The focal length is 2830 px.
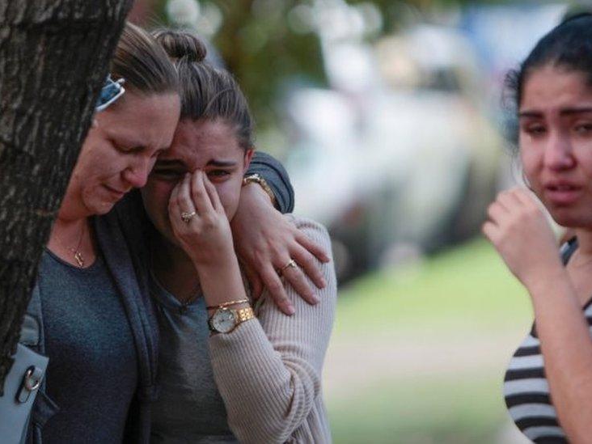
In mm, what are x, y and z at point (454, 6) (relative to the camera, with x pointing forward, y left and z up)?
(15760, -884, 1197)

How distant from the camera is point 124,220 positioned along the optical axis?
5561mm

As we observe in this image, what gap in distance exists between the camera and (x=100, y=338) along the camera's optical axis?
200 inches

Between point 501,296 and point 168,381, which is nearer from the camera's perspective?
point 168,381

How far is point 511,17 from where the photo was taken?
1748 cm

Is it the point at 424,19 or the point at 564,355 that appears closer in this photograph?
the point at 564,355

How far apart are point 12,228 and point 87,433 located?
1231 mm

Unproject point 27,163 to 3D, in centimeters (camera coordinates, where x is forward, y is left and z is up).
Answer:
(389, 37, 8)

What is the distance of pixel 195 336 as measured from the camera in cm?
555

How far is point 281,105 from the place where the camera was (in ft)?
54.3

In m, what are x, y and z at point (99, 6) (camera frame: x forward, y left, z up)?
(3.82, 0.27, 0.29)

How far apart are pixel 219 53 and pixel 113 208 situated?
8.08 meters

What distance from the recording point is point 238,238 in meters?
5.84

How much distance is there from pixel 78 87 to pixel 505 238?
3.93 feet

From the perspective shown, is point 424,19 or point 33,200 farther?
point 424,19

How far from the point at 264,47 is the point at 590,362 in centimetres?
964

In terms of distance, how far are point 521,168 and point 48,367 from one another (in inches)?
40.8

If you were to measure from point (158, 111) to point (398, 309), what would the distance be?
45.0 ft

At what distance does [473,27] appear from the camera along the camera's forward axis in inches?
697

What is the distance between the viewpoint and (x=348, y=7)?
13991mm

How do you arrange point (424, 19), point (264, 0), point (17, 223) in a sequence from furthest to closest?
point (424, 19)
point (264, 0)
point (17, 223)

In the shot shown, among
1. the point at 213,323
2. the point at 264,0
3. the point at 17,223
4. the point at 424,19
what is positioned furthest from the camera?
the point at 424,19

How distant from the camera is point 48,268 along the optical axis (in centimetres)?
508
